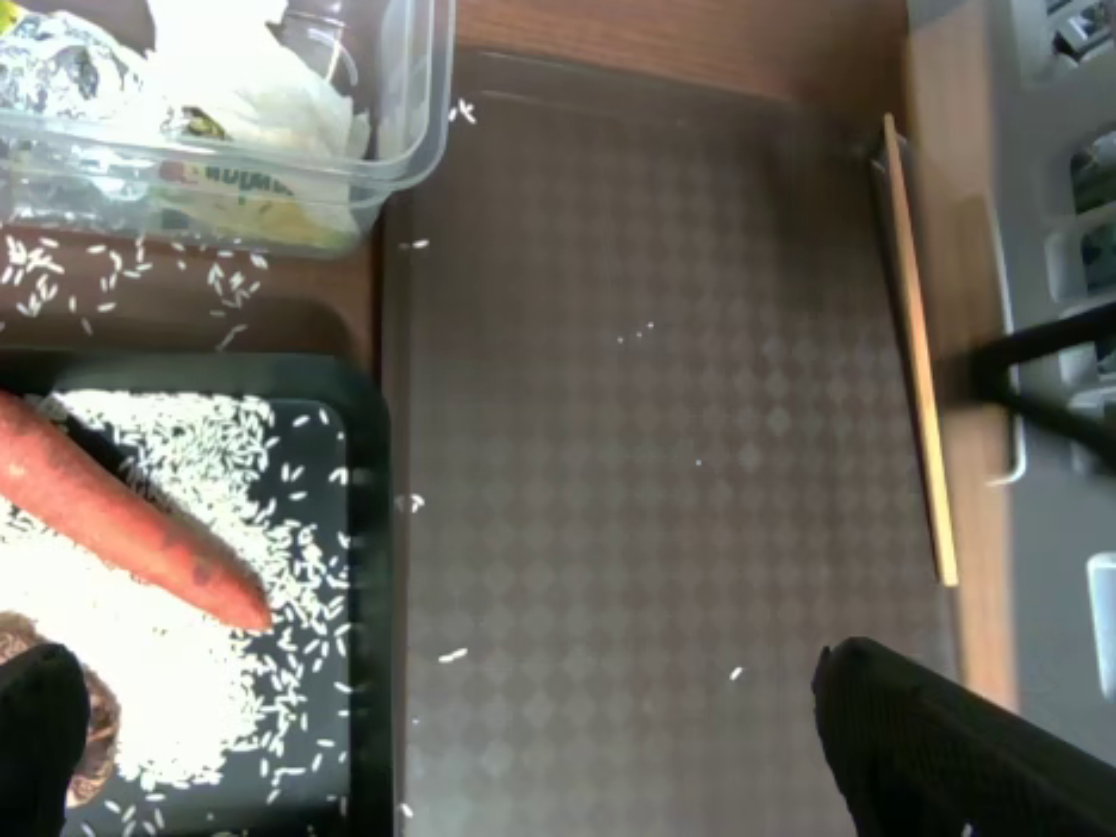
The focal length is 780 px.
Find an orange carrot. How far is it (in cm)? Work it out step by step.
Location: (22, 456)
Endpoints: (79, 545), (122, 485)
Apparent size = sqrt((122 - 79)^2 + (545 - 485)^2) = 74 px
Actual size ≈ 2.4 cm
Depth = focal length * actual size / apparent size = 780 * 2.4 / 74 = 25.3 cm
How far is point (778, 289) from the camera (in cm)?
37.9
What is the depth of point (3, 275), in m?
0.29
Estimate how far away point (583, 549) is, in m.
0.33
